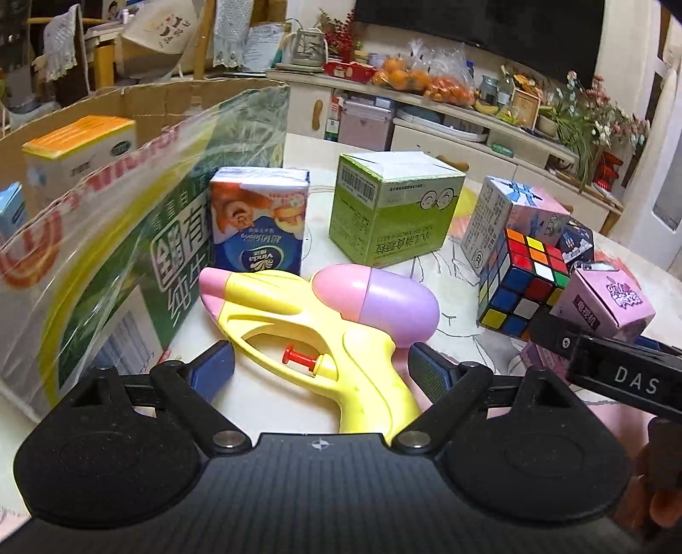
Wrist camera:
[request] is the blue tissue pack at pixel 259,221 nearer to camera compared to point 480,157
Write 1 for yes and 0 for no.
[reply] 1
[request] Am I right that point 473,28 is closer to the camera than the green box at pixel 391,214, or not? Write 1 for yes and 0 for no.
[reply] 0
[request] how far point 570,128 from point 308,326
[reply] I get 157.2 cm.
[request] How far does the camera sit from point 521,355?
[reply] Around 17.6 cm.
[request] In three-dimensional space, how far apart are the blue tissue pack at pixel 259,221 and point 521,355?
[reply] About 18.6 cm, straight-line.
